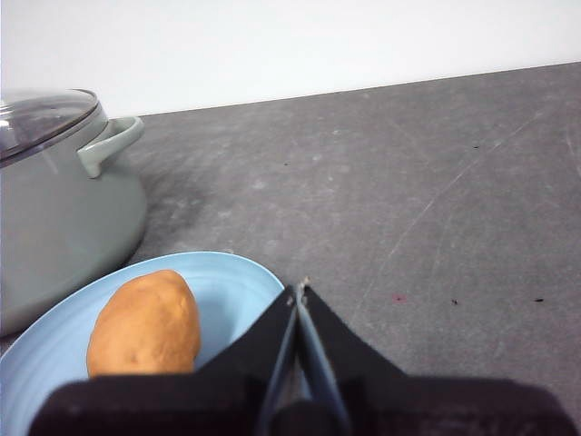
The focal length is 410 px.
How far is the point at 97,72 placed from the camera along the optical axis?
797mm

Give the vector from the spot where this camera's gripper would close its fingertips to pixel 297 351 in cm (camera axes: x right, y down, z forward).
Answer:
(0.0, 1.3, -1.6)

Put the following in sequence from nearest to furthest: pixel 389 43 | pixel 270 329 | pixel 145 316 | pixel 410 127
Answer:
pixel 270 329, pixel 145 316, pixel 410 127, pixel 389 43

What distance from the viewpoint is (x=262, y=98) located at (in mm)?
776

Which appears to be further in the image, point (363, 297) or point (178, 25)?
point (178, 25)

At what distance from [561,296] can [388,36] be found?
0.54 metres

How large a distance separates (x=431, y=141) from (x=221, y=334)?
13.81 inches

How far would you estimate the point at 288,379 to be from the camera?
108 millimetres

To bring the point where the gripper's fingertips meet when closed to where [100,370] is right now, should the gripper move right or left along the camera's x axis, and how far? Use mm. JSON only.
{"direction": "left", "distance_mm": 106}

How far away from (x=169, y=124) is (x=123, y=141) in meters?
0.45

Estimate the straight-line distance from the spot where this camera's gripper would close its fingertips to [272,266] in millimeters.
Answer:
219

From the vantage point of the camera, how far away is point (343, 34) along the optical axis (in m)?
0.69

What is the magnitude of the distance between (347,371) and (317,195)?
1.190 ft

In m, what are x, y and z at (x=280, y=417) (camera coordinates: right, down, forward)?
(-0.003, 0.038, 0.077)

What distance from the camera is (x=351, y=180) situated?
17.91 inches

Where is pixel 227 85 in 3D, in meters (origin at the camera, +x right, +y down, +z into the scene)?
(-0.133, -0.247, 0.773)

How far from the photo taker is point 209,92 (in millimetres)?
785

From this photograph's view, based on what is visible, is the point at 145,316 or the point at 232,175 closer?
the point at 145,316

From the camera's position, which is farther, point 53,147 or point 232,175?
point 232,175

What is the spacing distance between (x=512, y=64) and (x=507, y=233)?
0.47 metres

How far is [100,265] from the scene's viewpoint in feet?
1.12

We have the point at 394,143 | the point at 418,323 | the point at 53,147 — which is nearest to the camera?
the point at 418,323

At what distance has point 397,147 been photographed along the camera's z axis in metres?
0.51

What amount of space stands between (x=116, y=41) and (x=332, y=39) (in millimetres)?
397

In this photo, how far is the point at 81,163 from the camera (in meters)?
0.32

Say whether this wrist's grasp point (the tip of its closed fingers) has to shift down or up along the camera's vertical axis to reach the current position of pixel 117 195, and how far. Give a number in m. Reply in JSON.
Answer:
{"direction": "up", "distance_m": 0.044}

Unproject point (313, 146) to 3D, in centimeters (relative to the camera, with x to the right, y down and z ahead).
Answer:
(2.1, -9.5, 55.4)
